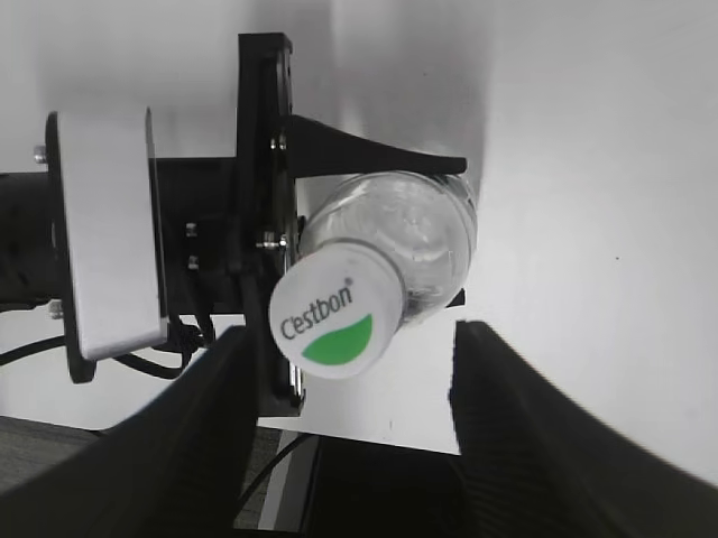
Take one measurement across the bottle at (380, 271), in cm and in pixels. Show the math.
Real size ≈ 5.5 cm
Edge pixels: (314, 215), (430, 314)
Size in the image = √((430 − 314)² + (314 − 215)²) = 153 px
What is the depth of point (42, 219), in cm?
18.9
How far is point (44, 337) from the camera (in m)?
0.409
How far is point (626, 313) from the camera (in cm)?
29.4
